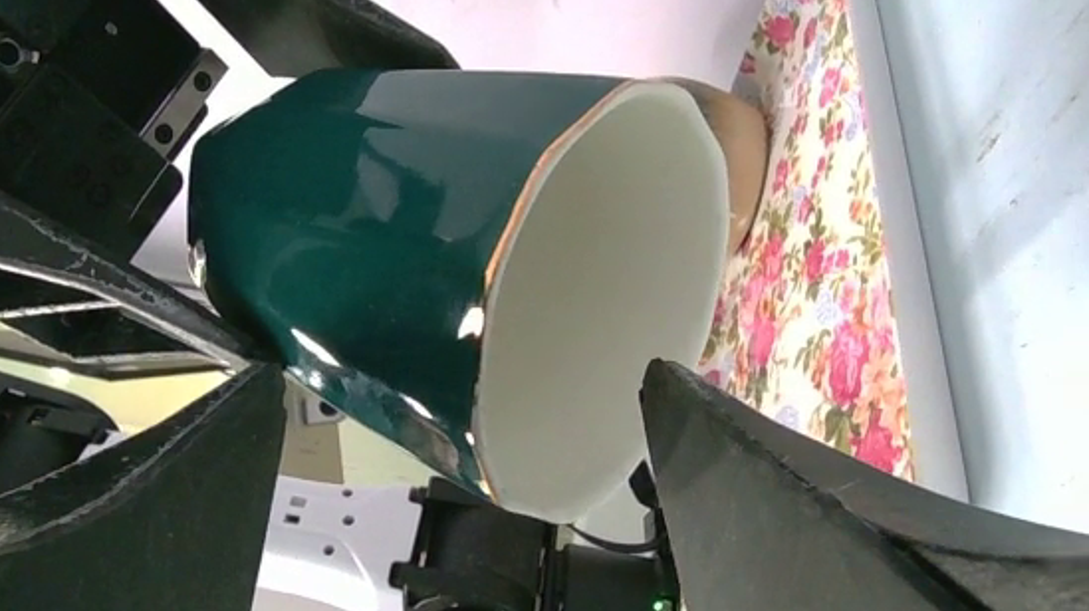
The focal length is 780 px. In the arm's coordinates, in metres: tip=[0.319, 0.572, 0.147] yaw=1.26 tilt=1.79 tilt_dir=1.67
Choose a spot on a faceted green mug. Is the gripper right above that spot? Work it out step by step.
Faceted green mug: pixel (467, 252)
Spot straight below the gripper: (463, 374)
Offset right in the image: about 0.010 m
Offset up in the image: about -0.043 m, after correcting for the viewing angle (in raw pixels, the point is above the landing spot)
Image right, in the arm's axes = (cos(yaw), sin(yaw)) = (cos(1.26), sin(1.26)) = (0.306, 0.952)
Image up, in the arm's axes = (-sin(yaw), cos(yaw)) = (-0.952, 0.306)
Move = offset right * image right + offset up * image up = 0.010 * (0.306, 0.952) + (-0.043) * (-0.952, 0.306) = (0.044, -0.004) m
Target = tip + move = (0.319, 0.572) + (0.044, -0.004) = (0.363, 0.568) m
Length of the move = sqrt(0.044^2 + (-0.004)^2) = 0.044 m
Lined up (within 0.02 m)? 0.044 >= 0.02, so no
